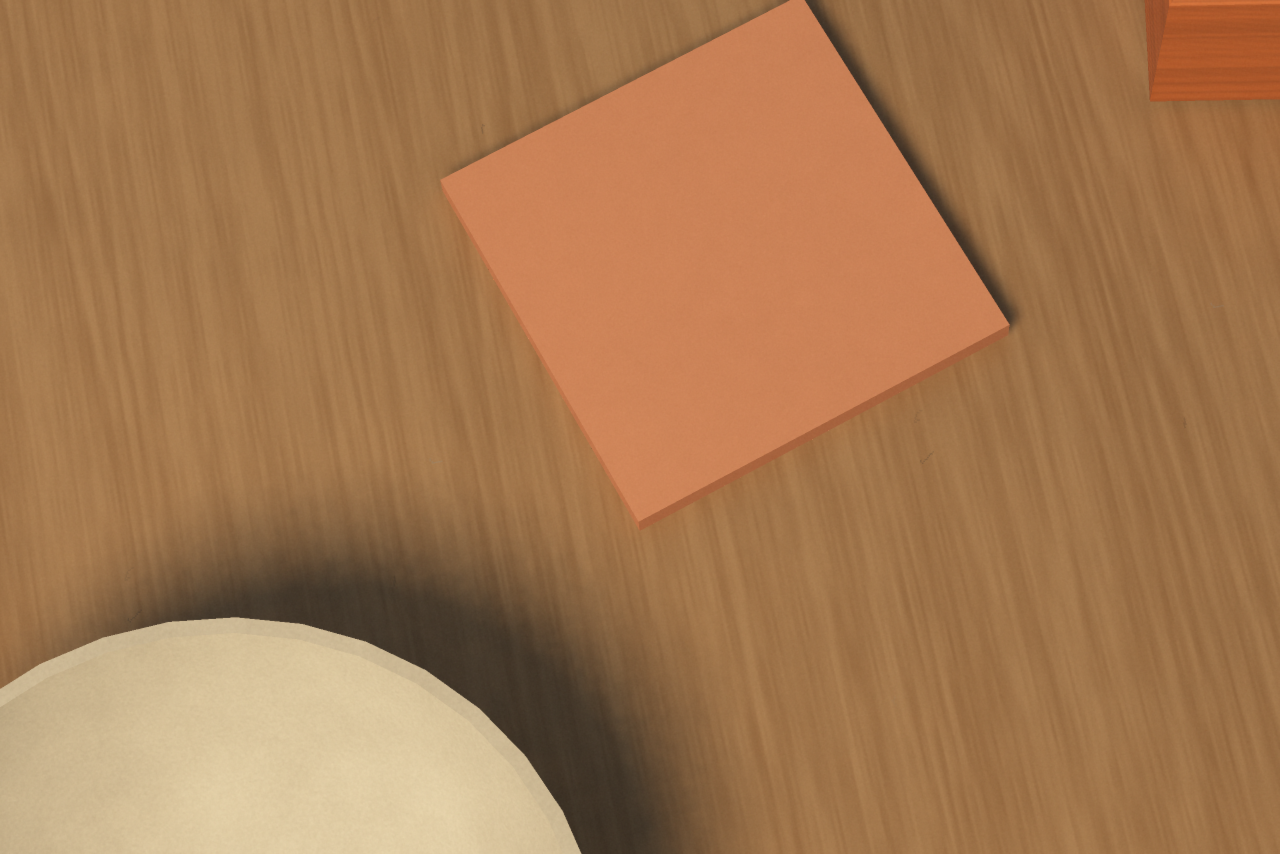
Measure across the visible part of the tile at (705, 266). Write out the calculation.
Physical size ≈ 8.4 cm
Edge pixels: (539, 355), (905, 161)
Size in the image = √((905 - 539)² + (355 - 161)²) = 414 px
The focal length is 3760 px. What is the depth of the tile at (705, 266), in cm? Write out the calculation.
Distance = focal length · physical size / size in the image = 3760 · 8.4 / 414 = 76.3 cm
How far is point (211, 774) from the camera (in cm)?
71.1
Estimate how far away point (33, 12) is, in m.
0.784
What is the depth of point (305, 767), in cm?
70.9
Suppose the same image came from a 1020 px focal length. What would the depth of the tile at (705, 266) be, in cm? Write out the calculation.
Distance = focal length · physical size / size in the image = 1020 · 8.4 / 414 = 20.7 cm
